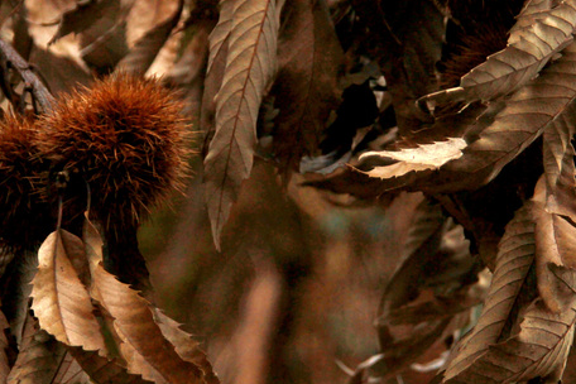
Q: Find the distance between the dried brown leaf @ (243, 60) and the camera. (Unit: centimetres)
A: 48
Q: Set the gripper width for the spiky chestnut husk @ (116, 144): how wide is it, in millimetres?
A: 60
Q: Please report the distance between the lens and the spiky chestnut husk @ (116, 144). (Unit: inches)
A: 20
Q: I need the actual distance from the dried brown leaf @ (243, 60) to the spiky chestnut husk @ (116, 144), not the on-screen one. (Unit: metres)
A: 0.06
